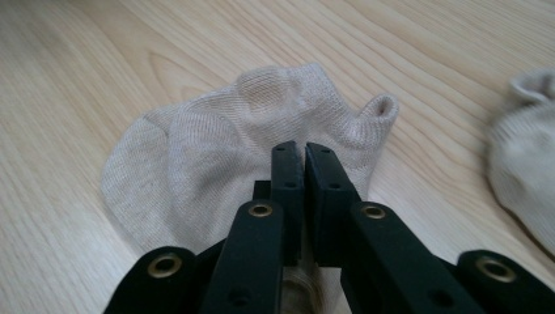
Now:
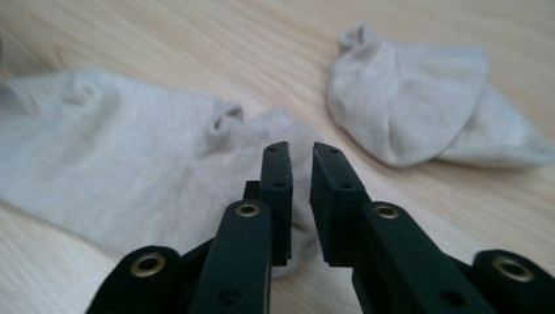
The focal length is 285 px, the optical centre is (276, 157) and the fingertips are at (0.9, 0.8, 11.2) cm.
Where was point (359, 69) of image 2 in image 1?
[546, 135]
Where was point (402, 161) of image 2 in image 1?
out of view
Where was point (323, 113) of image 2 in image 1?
[482, 184]
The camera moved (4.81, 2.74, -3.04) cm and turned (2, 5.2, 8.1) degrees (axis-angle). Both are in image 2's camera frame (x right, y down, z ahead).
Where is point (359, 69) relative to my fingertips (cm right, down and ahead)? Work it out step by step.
Match in image 1: (546, 135)
Lens distortion: small
Without the rotation = (546, 135) rotated by (-2, -5.2, -8.1) degrees = (495, 113)
Shift in x = 495 - 359 = 136 px
Pixels from centre = 495 - 276 = 219 px
Depth = (focal length * move right - pixels from centre * move ahead) / shift = (285 * 4.81 - 219 * (-3.04)) / 136 = (1370.85 - (-665.76)) / 136 = 2036.61 / 136 = 15.0 cm
Right of the camera = (x - centre x) * depth / focal length = (359 - 276) * 15.0 / 285 = 4.4 cm
Down from the camera = (y - centre y) * depth / focal length = (69 - 157) * 15.0 / 285 = -4.6 cm
Offset = (right, down, depth) - fingertips = (4.4, -4.6, 15.0) - (0.9, 0.8, 11.2) = (3.5, -5.4, 3.8) cm
Between the fingers? no
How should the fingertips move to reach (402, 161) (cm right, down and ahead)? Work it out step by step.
Match in image 1: out of view, so can't triangulate
Depth by eye ~ 13.2 cm
Right of the camera = (x - centre x) * depth / focal length = (402 - 276) * 13.2 / 285 = 5.8 cm
Down from the camera = (y - centre y) * depth / focal length = (161 - 157) * 13.2 / 285 = 0.2 cm
Offset = (right, down, depth) - fingertips = (5.8, 0.2, 13.2) - (0.9, 0.8, 11.2) = (4.9, -0.6, 2.0) cm
Between the fingers? no
